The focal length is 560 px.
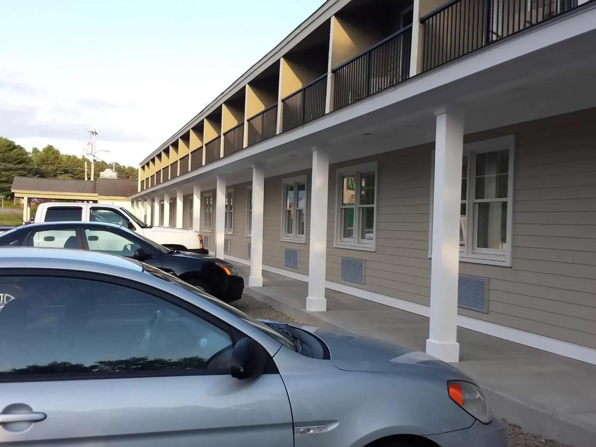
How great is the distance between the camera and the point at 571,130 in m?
7.18

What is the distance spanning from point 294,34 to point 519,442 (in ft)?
30.2

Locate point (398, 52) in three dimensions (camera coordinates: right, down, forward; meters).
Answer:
(1.91, -3.26, 10.67)

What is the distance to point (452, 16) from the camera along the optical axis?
8.21 metres

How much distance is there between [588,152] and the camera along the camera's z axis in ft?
22.8

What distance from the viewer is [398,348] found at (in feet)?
11.0

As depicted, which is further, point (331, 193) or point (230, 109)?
point (230, 109)

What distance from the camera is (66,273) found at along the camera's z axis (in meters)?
2.67

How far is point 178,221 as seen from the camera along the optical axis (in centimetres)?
2842

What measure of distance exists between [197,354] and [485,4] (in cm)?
539

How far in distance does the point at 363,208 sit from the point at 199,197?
10.9 m

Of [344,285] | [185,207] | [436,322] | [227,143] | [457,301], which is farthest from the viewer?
[185,207]

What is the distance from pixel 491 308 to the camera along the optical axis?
8.28 metres

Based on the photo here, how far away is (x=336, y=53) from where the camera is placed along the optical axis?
9.99 m

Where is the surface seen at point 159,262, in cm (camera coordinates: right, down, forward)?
(-217, 61, 881)

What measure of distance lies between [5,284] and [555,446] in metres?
4.18

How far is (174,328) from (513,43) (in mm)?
4238

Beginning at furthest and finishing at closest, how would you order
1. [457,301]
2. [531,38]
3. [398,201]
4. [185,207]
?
[185,207] → [398,201] → [457,301] → [531,38]

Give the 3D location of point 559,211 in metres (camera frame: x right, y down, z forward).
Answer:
(3.40, -0.15, 7.28)

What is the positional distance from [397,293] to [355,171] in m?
3.28

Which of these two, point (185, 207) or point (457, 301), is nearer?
point (457, 301)

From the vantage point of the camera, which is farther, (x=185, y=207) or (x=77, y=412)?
(x=185, y=207)

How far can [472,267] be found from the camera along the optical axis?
8.69m
